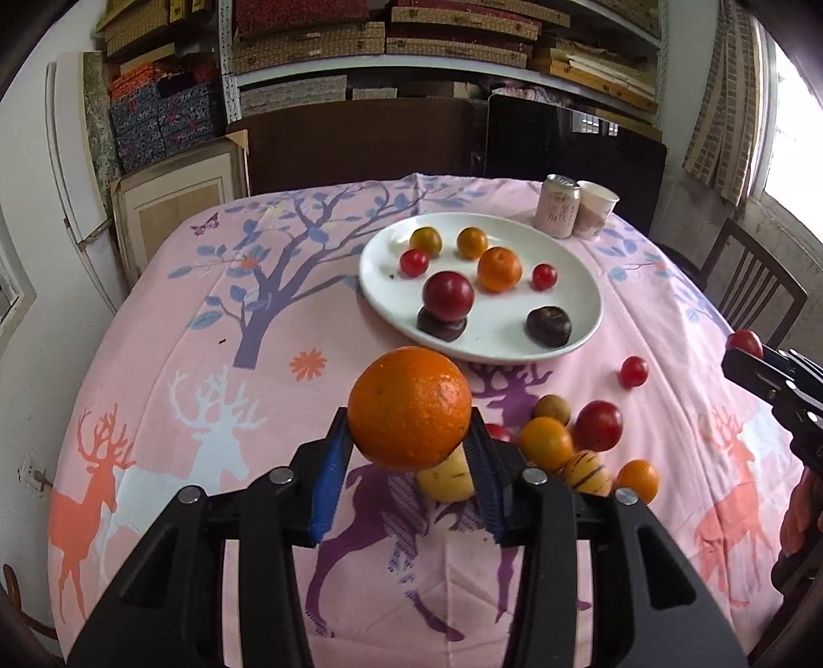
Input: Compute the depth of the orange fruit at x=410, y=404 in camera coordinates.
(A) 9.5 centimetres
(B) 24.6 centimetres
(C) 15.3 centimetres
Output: (A) 9.5 centimetres
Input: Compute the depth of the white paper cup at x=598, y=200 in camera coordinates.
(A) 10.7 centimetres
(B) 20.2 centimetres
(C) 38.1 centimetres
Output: (C) 38.1 centimetres
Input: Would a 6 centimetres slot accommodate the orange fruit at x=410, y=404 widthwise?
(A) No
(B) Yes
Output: (B) Yes
